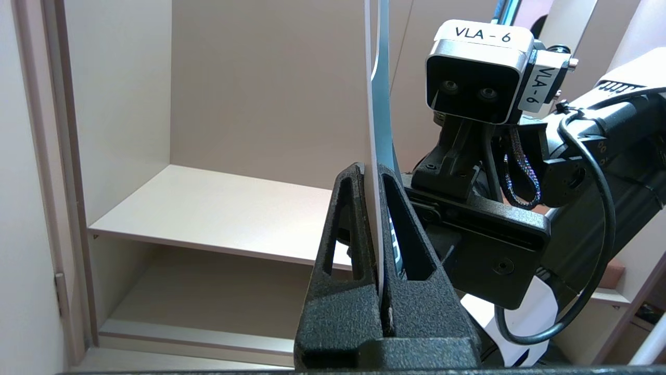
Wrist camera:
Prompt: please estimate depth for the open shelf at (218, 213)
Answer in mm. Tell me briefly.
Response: The distance from the camera to the open shelf at (218, 213) is 1028 millimeters.

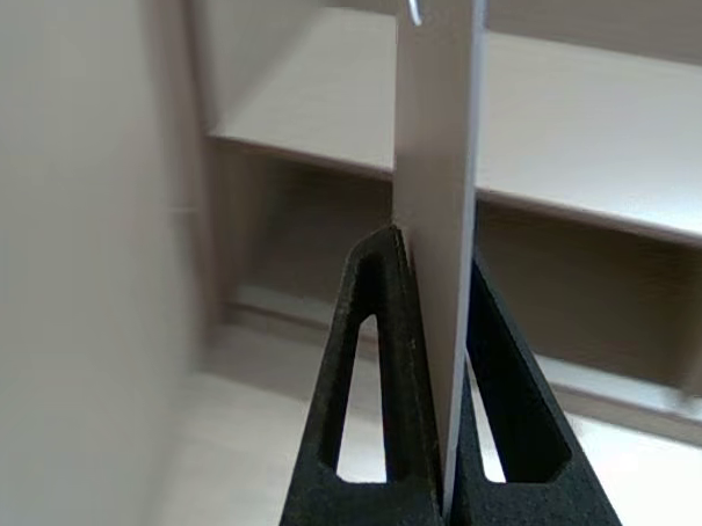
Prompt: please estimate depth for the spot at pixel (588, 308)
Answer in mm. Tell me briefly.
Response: The distance from the camera to the spot at pixel (588, 308) is 1338 millimeters.

